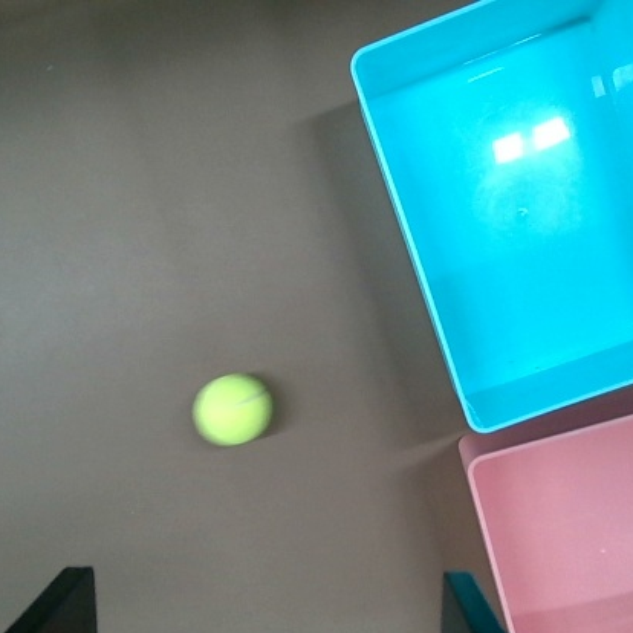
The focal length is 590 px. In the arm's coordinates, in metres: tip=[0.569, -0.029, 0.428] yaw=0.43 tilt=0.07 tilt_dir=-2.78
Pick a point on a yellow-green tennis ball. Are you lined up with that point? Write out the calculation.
Yellow-green tennis ball: pixel (233, 409)
Going straight down, the gripper lands at: (329, 382)
Error right in the picture ≈ -0.088 m
Error up in the picture ≈ -0.019 m
Picture right, in the arm's axes = (cos(yaw), sin(yaw)) = (cos(0.43), sin(0.43)) = (0.909, 0.417)
Picture up, in the arm's axes = (-sin(yaw), cos(yaw)) = (-0.417, 0.909)
Move = error right × picture right + error up × picture up = -0.088 × (0.909, 0.417) + (-0.019) × (-0.417, 0.909) = (-0.072, -0.054) m
Goal = tip + move = (0.569, -0.029) + (-0.072, -0.054) = (0.497, -0.083) m
Distance to move = √((-0.072)² + (-0.054)²) = 0.090 m
Lined up (within 0.02 m)? 0.090 ≥ 0.02, so no
